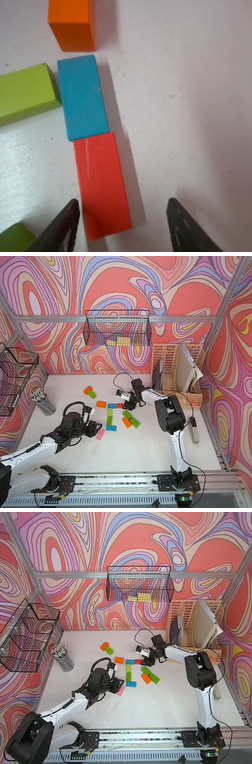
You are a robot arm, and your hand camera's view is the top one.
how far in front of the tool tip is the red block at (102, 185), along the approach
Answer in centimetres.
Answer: 0.5 cm.
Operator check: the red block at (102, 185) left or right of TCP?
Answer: Left.
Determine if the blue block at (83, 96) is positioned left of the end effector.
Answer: Yes.
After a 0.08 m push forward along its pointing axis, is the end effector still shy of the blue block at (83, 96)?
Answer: No.
